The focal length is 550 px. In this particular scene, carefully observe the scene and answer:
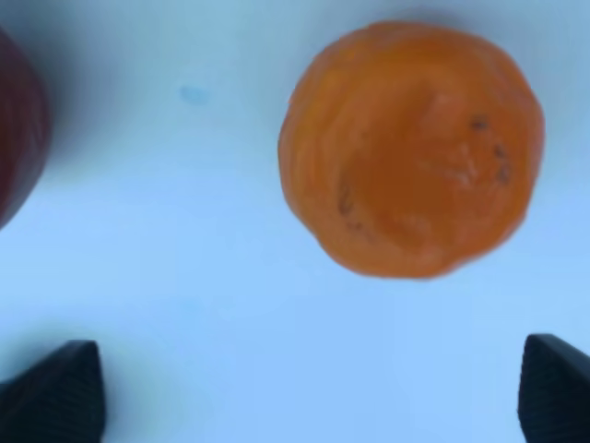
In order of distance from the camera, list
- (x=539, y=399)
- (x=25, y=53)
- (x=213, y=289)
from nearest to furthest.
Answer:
(x=539, y=399)
(x=25, y=53)
(x=213, y=289)

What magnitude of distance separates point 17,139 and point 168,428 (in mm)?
156

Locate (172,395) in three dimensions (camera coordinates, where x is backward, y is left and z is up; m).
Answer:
(-0.247, 0.053, -0.075)

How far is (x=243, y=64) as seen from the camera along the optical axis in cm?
19.5

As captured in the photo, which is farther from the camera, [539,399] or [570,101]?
[570,101]

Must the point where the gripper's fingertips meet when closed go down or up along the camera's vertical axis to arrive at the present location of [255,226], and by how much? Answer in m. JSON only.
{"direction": "up", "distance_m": 0.030}

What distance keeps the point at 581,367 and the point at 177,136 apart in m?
0.153

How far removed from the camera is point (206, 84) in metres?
0.198

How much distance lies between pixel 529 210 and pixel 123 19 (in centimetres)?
16.3

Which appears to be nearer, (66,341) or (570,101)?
(570,101)

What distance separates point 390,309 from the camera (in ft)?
0.753

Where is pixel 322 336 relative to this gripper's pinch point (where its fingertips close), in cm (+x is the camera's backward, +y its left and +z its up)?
(-11.5, -0.8, -1.6)

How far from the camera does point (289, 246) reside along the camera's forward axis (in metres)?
0.220

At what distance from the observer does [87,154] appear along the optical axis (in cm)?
20.8

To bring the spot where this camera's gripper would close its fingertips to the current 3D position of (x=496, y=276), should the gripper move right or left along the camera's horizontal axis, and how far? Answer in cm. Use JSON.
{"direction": "right", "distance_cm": 7.6}

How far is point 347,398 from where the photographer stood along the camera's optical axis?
0.246m

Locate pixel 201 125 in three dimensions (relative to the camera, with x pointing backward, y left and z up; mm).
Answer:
(-203, 34, 37)

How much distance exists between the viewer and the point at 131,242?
220mm

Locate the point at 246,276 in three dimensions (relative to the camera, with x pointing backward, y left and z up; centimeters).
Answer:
(-22.5, 1.9, -2.1)

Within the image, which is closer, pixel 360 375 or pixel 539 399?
pixel 539 399

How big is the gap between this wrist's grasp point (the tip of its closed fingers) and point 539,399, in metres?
0.045

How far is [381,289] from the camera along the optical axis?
226 millimetres

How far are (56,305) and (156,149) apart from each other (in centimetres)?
8.1

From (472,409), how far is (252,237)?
0.409 ft

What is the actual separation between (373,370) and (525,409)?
12.6 centimetres

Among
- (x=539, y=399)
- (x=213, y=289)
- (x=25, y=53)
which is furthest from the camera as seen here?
(x=213, y=289)

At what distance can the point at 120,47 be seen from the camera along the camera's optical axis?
19.4 cm
